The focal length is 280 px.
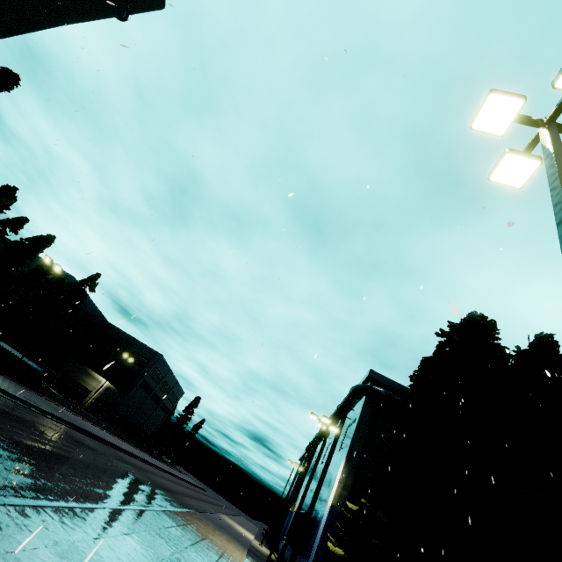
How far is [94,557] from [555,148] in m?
11.6

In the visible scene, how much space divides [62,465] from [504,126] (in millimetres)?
18446

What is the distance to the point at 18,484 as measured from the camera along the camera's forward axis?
7.54m

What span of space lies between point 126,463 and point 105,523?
21.7 meters

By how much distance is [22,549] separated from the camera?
4676mm

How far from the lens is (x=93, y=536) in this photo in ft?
22.5

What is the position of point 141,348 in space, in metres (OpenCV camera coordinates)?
(-30.28, 14.61, 61.12)

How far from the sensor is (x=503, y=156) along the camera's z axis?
19.4ft

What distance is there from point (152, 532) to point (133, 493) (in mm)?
7266

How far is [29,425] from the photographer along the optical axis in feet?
47.2

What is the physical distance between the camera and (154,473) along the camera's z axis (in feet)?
108

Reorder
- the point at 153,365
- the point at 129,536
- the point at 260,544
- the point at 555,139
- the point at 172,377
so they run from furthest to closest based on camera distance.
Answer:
the point at 172,377 > the point at 153,365 > the point at 260,544 > the point at 129,536 > the point at 555,139

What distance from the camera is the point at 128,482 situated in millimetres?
17812

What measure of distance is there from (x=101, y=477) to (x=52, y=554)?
11749mm

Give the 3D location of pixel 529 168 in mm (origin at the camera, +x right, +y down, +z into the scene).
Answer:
(5169, -2351, 5855)

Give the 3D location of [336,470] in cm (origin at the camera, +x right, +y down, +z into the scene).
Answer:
(497, 1688, 2506)

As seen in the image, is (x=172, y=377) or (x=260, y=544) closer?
(x=260, y=544)

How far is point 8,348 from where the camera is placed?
2284 cm

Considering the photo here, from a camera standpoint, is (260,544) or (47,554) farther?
(260,544)

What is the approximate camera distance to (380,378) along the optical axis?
2494 cm

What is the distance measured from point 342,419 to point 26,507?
31.3m

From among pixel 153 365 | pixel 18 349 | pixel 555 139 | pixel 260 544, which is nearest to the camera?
pixel 555 139

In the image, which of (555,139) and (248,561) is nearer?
(555,139)
